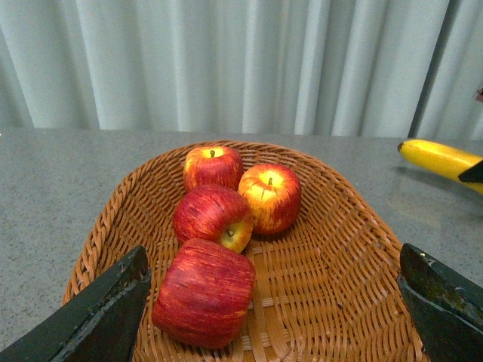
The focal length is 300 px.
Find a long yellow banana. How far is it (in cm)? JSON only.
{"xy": [447, 161], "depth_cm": 39.1}
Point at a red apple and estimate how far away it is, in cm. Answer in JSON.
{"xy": [270, 188], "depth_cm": 29.1}
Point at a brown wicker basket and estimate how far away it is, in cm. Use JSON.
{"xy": [327, 303], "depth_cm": 25.0}
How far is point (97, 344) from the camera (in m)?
0.069
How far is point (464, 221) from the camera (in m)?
0.374
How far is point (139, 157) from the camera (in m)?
0.506
